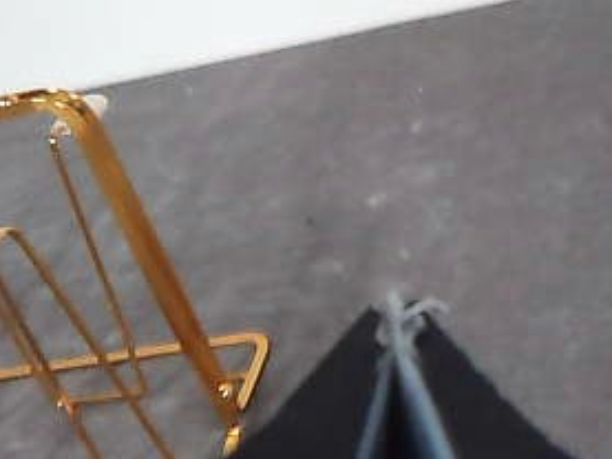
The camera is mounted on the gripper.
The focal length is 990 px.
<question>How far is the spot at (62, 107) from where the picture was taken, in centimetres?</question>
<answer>34.6 cm</answer>
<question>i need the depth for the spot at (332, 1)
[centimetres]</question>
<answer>79.9 cm</answer>
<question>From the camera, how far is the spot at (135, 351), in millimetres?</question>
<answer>519 mm</answer>
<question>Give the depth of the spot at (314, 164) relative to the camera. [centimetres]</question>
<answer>62.9 cm</answer>
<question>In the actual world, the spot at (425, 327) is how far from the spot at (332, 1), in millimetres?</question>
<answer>701 mm</answer>
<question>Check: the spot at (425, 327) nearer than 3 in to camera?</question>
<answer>no</answer>
